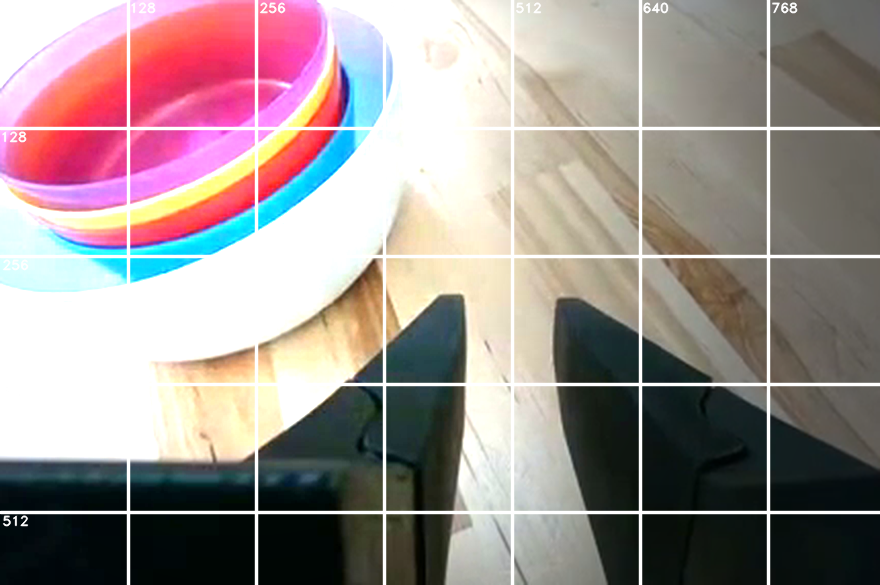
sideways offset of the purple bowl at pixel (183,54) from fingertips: Left: 0.121m
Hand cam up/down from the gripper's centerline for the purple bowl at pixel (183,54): Up
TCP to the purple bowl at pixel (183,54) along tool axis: 0.180m
